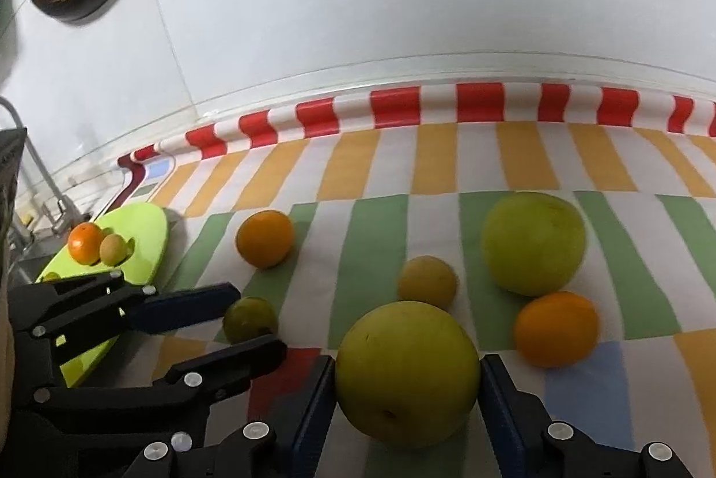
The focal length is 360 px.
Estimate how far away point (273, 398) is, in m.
0.147
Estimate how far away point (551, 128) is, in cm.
28.3
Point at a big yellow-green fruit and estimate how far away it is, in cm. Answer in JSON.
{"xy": [406, 365], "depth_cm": 10.0}
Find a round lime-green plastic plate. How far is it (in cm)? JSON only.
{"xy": [141, 225], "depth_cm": 24.6}
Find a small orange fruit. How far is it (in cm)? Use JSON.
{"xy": [265, 236], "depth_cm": 19.1}
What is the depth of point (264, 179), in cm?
28.3
